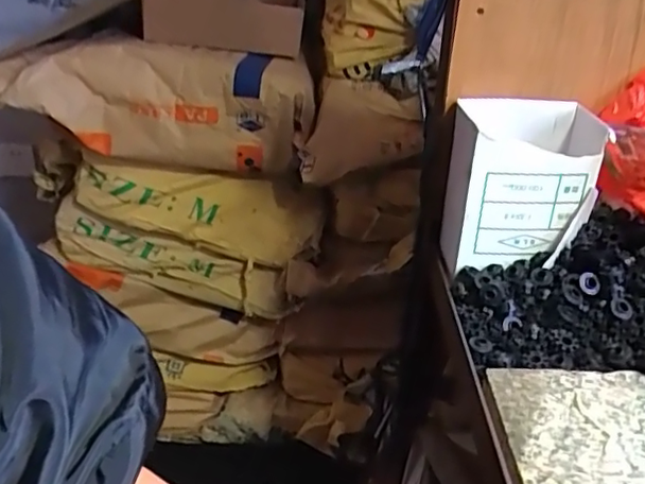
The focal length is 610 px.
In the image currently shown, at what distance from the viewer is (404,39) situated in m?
0.978

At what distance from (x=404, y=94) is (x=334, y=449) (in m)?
0.743

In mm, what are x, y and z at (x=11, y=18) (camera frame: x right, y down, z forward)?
(-758, -546, 1511)

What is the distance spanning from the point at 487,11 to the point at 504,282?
245 mm

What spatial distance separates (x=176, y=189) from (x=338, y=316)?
15.95 inches

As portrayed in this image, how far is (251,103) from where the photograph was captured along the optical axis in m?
1.005

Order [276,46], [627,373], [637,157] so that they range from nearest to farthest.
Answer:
[627,373] < [637,157] < [276,46]

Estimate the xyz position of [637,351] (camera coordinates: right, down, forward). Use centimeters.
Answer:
(23.9, 8.3, 45.8)

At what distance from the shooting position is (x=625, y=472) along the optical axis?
1.208 ft

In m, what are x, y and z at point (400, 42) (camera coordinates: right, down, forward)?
(0.127, -0.324, 0.982)

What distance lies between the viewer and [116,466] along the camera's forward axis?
0.895 ft

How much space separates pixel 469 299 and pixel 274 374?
0.903 metres

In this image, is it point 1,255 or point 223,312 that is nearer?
point 1,255

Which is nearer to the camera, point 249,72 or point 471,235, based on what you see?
point 471,235

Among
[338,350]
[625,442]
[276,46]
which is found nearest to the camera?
[625,442]

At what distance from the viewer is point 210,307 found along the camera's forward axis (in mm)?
1288

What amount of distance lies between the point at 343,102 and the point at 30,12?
36.05 inches

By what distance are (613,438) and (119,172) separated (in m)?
0.943

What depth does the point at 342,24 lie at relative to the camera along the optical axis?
41.81 inches

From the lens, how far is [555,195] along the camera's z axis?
0.538m

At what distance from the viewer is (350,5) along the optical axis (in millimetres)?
1017

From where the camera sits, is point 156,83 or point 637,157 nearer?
point 637,157

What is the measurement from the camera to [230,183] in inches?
43.88
